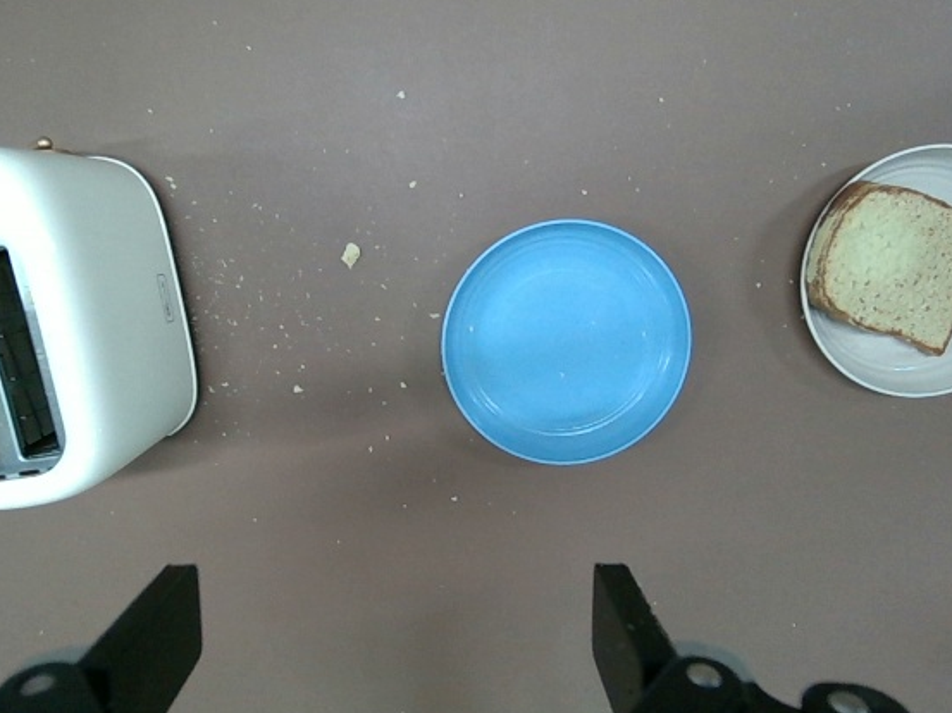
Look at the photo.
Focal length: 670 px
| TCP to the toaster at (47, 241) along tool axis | 9.1 inches. |
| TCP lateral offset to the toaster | Left: 8.7 inches. |
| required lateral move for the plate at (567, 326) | Right. |
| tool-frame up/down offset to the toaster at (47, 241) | Up: 3.6 inches. |
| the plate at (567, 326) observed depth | 21.5 inches. |
